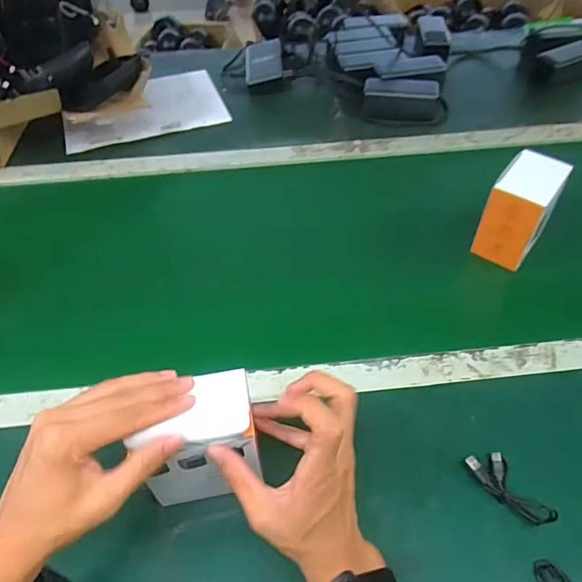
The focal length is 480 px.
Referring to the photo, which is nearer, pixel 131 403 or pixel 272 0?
pixel 131 403

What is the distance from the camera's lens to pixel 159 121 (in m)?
0.87

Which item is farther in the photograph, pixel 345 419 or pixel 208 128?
pixel 208 128

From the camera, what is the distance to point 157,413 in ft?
1.16

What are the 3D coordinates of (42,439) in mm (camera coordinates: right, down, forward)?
(-164, 99, 317)

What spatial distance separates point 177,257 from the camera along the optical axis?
82.0 cm

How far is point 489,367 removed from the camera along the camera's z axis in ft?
1.74

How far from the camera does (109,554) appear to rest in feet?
1.38

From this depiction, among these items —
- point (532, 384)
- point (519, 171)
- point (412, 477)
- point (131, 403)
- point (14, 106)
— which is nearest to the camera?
point (131, 403)

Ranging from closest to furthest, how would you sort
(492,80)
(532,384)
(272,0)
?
1. (532,384)
2. (492,80)
3. (272,0)

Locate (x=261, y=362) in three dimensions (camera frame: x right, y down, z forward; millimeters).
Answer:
(-53, 130, 865)

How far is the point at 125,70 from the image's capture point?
0.77 m

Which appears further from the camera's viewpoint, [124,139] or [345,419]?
[124,139]

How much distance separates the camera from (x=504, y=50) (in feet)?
3.25

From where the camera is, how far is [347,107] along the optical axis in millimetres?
893

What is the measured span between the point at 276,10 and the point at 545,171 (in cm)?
163.0

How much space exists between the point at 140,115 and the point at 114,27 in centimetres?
128.9

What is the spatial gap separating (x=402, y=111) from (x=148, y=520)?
2.455 feet

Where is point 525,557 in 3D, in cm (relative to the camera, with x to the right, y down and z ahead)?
(20.0, 22.7, 40.7)

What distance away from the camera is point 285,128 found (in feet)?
2.85

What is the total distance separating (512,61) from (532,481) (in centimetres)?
87.9

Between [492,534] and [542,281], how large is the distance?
0.61m

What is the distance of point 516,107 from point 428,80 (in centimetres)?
29.1
